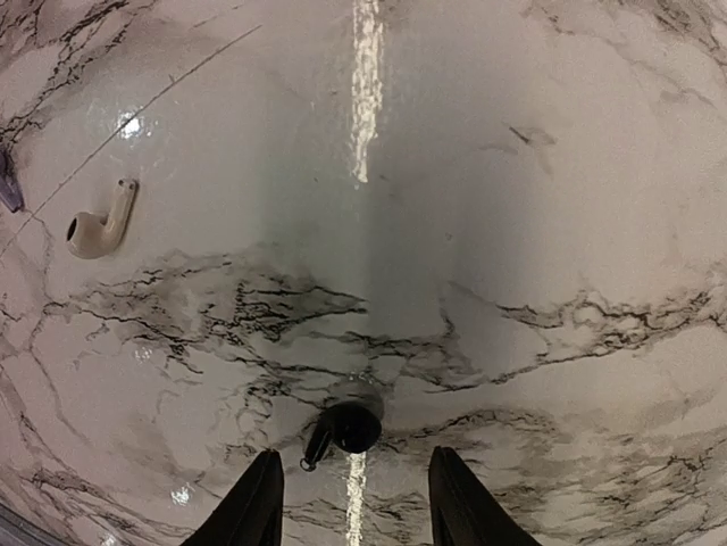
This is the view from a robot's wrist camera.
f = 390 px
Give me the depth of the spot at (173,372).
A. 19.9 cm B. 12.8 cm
B
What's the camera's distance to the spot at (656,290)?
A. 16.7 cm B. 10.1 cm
B
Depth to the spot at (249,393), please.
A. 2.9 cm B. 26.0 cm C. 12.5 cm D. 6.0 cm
C
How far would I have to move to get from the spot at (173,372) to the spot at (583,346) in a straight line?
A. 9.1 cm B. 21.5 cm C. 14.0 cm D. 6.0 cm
C
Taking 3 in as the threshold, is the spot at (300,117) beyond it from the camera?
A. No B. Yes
B
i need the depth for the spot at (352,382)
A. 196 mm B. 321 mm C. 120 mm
C
